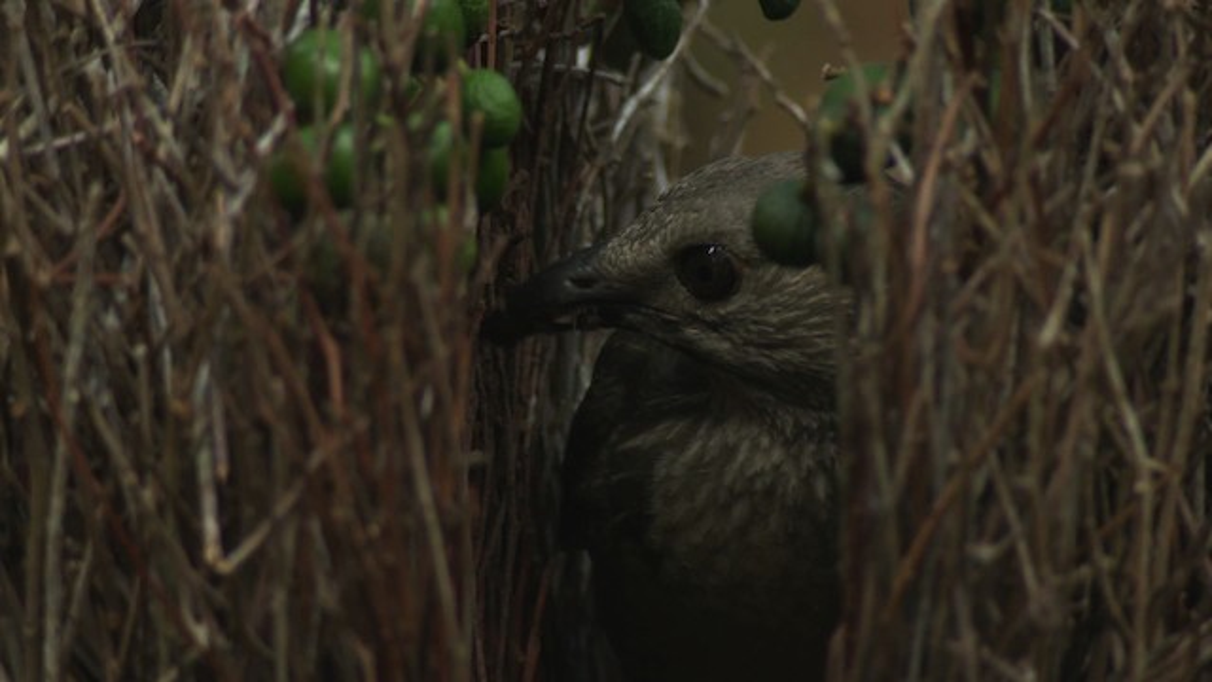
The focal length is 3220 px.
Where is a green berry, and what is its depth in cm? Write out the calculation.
Position in the image: (324, 72)
Opposite edges: (283, 65), (379, 82)
Size in pixels = √((379 − 283)² + (82 − 65)²) = 97 px
True size ≈ 1.7 cm
Depth = focal length × true size / size in pixels = 3220 × 1.7 / 97 = 56.4 cm
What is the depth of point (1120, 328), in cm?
55.9
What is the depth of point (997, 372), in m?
0.548
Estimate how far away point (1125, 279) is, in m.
0.559
